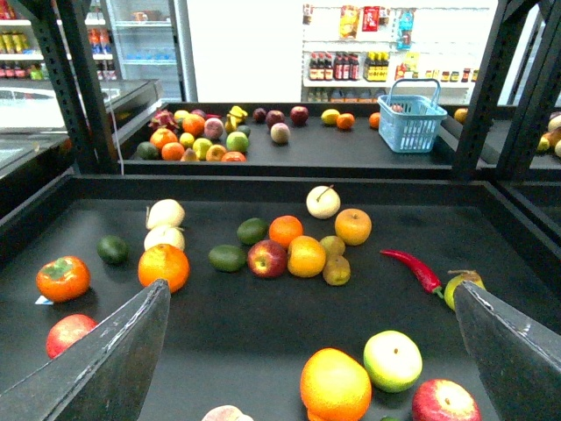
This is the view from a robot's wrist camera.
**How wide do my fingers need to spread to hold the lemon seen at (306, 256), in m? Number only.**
0.076

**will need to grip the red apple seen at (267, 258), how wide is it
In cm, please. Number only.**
8.0

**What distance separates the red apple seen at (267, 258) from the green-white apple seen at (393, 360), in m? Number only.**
0.299

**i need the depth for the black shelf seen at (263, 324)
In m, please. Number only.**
0.621

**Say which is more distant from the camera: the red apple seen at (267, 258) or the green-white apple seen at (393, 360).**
red apple

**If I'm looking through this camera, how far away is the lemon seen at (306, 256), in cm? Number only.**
69.8

